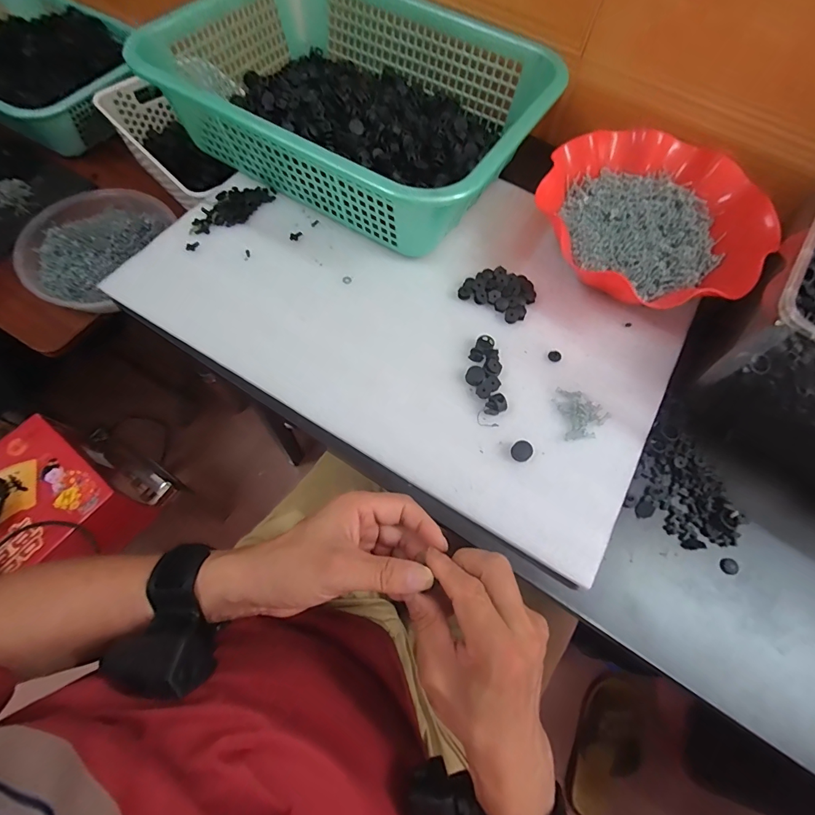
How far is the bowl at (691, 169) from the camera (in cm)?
43.0
